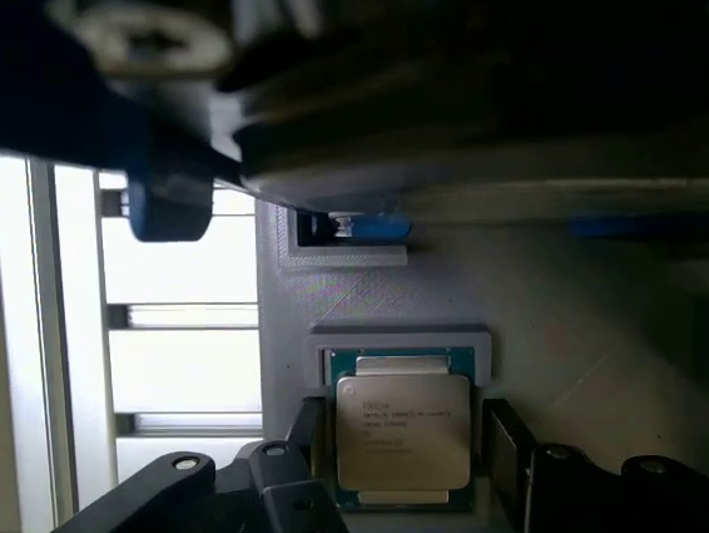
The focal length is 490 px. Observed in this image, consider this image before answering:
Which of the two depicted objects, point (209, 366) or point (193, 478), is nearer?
point (193, 478)

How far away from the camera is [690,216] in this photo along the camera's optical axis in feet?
0.422

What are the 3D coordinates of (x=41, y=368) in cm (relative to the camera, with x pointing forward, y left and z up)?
(17.3, 10.9, -3.5)

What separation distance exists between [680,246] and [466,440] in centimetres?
9.4

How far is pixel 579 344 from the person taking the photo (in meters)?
0.161

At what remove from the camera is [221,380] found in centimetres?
17.3

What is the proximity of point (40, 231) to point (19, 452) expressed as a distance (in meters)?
0.079

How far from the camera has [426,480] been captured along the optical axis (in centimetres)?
15.2

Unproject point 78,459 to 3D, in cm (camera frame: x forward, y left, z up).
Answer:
(17.8, 10.0, -7.0)

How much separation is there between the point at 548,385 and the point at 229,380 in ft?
0.357

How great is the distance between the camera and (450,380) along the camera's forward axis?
0.150 meters

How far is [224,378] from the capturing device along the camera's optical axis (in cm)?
17.3

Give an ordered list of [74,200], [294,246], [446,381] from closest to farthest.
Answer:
[294,246]
[446,381]
[74,200]

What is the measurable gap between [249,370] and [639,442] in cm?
13.5

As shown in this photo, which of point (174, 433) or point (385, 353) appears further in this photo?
point (174, 433)

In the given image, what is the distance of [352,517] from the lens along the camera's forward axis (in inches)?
6.33

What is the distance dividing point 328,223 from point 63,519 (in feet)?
0.480

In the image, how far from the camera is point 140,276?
17.1 centimetres

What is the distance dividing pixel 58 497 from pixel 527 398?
6.71 inches

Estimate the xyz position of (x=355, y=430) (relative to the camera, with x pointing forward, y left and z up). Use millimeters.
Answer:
(151, 0, -50)

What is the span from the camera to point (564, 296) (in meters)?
0.160

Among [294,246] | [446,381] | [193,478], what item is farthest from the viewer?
[446,381]

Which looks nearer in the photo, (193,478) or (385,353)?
(193,478)
